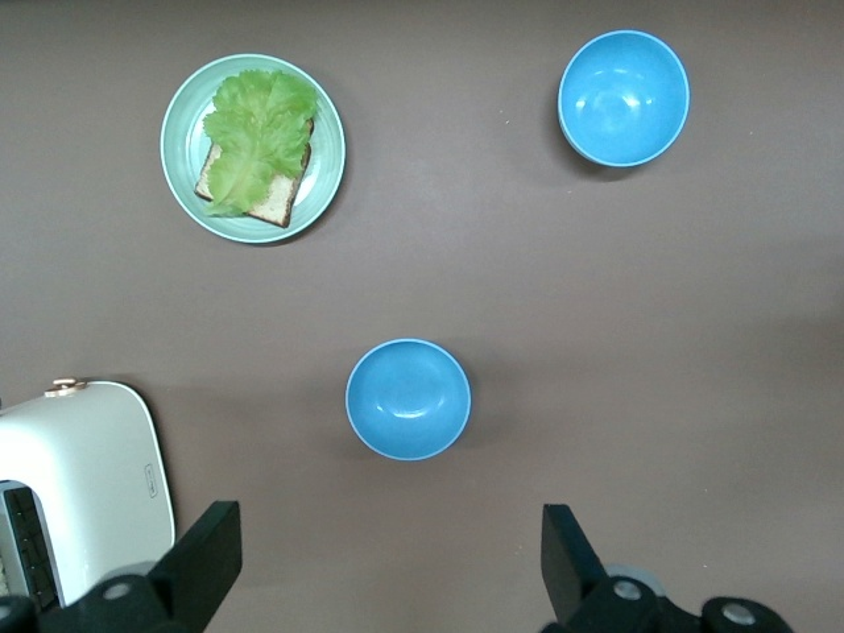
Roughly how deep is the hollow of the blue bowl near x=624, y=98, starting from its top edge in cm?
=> 3.8 centimetres
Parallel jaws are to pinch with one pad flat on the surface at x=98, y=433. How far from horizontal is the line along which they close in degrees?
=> 0°
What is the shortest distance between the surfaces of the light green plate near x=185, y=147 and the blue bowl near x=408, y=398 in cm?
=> 15.3 centimetres
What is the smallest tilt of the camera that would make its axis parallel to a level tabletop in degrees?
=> 84°
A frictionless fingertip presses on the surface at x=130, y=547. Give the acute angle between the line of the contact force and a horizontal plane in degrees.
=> 1°
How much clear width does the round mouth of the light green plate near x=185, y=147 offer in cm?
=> 18.7 centimetres
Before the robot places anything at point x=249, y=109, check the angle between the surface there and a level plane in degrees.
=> 12°
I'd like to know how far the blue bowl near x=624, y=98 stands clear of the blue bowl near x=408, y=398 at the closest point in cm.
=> 25.9 centimetres
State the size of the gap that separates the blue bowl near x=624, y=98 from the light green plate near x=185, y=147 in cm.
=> 22.7 centimetres
